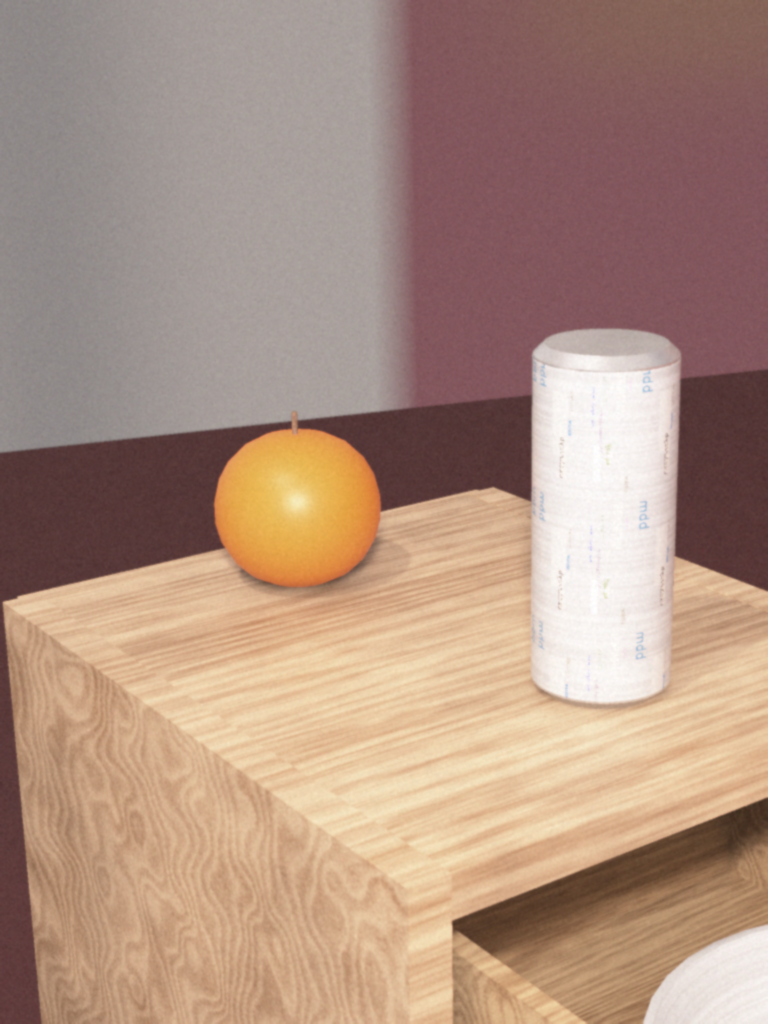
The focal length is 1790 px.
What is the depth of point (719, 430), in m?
5.294
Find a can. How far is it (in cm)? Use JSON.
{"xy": [603, 515], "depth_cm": 63.7}
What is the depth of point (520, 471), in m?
4.938
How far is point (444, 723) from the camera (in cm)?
65.6
